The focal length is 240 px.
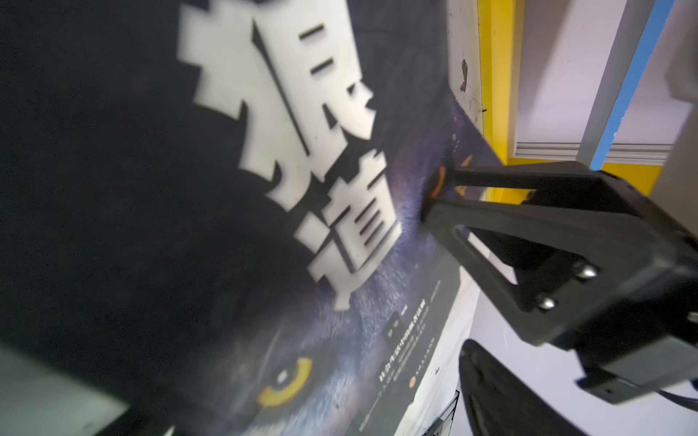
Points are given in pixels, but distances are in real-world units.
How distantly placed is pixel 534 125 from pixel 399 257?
844 mm

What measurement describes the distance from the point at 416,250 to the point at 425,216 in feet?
0.06

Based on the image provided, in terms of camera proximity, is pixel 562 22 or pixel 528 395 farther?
pixel 562 22

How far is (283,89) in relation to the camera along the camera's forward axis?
0.06 m

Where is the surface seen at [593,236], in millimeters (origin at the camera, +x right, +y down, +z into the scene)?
(97, 8, 94)

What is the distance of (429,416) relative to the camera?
17.45 inches

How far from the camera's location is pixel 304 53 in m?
0.06

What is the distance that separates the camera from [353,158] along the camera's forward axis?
0.267 ft

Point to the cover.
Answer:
(264, 189)

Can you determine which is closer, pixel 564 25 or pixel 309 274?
pixel 309 274

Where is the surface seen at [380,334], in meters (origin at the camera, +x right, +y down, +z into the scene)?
(0.018, 0.055, 0.121)

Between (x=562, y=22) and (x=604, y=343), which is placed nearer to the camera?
(x=604, y=343)

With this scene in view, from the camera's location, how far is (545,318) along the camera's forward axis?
11.6 centimetres

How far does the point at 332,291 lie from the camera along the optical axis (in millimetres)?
89

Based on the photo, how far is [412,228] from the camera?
0.12 metres

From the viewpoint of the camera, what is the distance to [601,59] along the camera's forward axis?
493 mm

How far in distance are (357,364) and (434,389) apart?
0.42m
